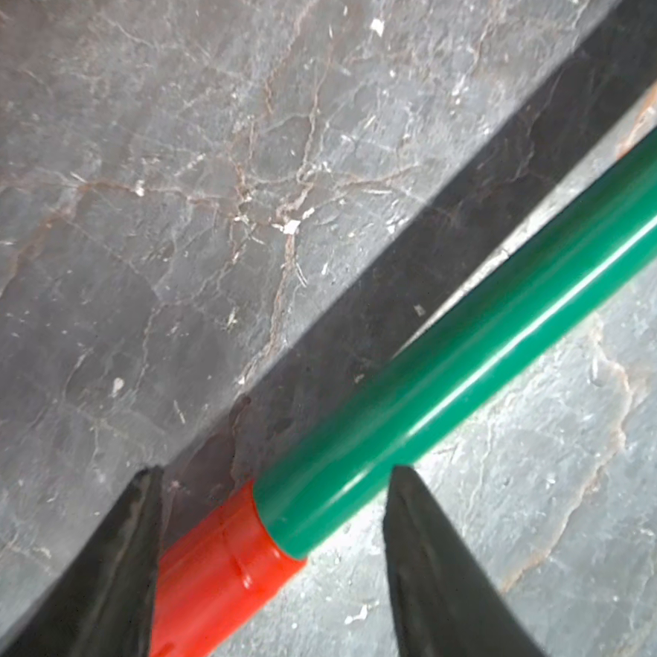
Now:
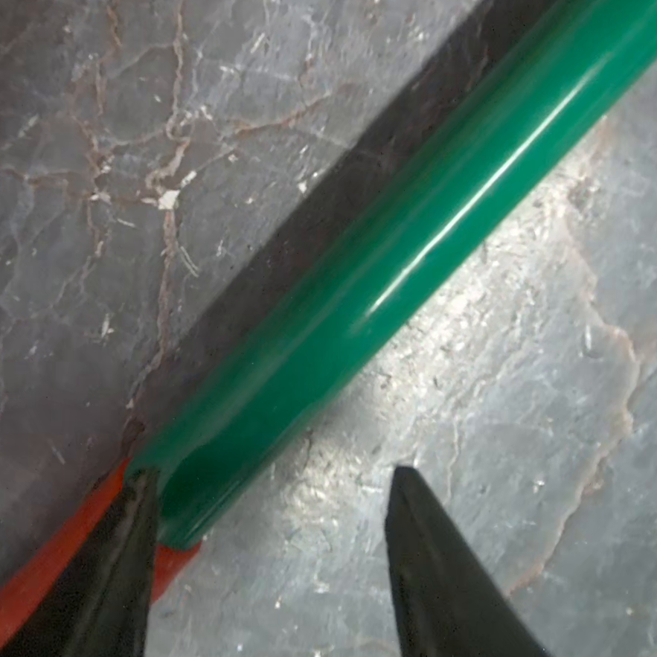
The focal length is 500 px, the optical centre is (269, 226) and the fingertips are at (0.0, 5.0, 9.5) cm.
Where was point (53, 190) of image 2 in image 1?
[207, 209]
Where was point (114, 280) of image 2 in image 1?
[243, 282]
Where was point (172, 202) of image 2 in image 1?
[294, 229]
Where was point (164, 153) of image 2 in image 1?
[292, 192]
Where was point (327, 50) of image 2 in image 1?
[419, 133]
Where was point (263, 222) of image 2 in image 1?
[359, 252]
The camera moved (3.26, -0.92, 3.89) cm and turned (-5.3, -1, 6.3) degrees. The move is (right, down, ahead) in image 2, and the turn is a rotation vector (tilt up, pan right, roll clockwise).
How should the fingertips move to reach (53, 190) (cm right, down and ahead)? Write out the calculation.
In image 1: (207, 209)
Lens distortion: small
Without the rotation = (207, 209) rotated by (5.3, 1, -6.3) degrees = (211, 169)
Shift in x = 211 - 53 = 158 px
Pixels from centre = 211 - 269 = -58 px
Depth = (focal length · move right - pixels from centre · move ahead) / shift = (500 · 3.26 - (-58) · 3.89) / 158 = (1630 - (-225.62)) / 158 = 1855.62 / 158 = 11.7 cm
Right of the camera = (x - centre x) · depth / focal length = (53 - 269) · 11.7 / 500 = -5.1 cm
Down from the camera = (y - centre y) · depth / focal length = (190 - 226) · 11.7 / 500 = -0.8 cm
Offset = (right, down, depth) - fingertips = (-5.1, -0.8, 11.7) - (0.0, 5.0, 9.5) = (-5.1, -5.8, 2.2) cm
If I closed now, would that point be between the fingertips? no
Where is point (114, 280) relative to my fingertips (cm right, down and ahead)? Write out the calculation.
In image 1: (243, 282)
Lens distortion: small
Without the rotation = (243, 282) rotated by (5.3, 1, -6.3) degrees = (256, 238)
Shift in x = 256 - 114 = 142 px
Pixels from centre = 256 - 269 = -13 px
Depth = (focal length · move right - pixels from centre · move ahead) / shift = (500 · 3.26 - (-13) · 3.89) / 142 = (1630 - (-50.57)) / 142 = 1680.57 / 142 = 11.8 cm
Right of the camera = (x - centre x) · depth / focal length = (114 - 269) · 11.8 / 500 = -3.7 cm
Down from the camera = (y - centre y) · depth / focal length = (280 - 226) · 11.8 / 500 = 1.3 cm
Offset = (right, down, depth) - fingertips = (-3.7, 1.3, 11.8) - (0.0, 5.0, 9.5) = (-3.7, -3.7, 2.3) cm
If I closed now, would that point be between the fingertips? no
